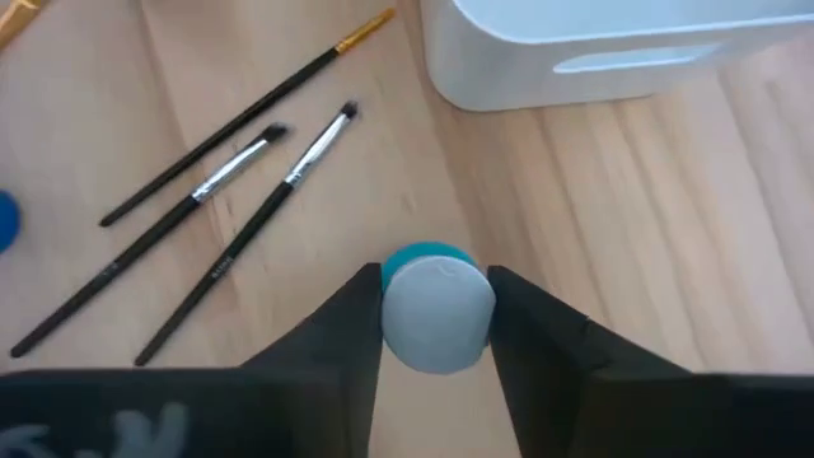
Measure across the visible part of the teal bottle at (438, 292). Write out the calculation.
True size ≈ 3.2 cm
Edges: (438, 242), (438, 373)
Apparent size = 373 - 242 = 131 px
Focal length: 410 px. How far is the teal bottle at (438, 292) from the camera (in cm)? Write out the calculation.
Distance from the camera = focal length · true size / apparent size = 410 · 3.2 / 131 = 10.0 cm
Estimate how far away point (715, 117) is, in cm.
20.2
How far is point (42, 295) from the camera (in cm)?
18.2
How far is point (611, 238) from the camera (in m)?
0.197
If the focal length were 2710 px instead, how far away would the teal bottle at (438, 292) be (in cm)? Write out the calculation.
Distance from the camera = focal length · true size / apparent size = 2710 · 3.2 / 131 = 66.2 cm
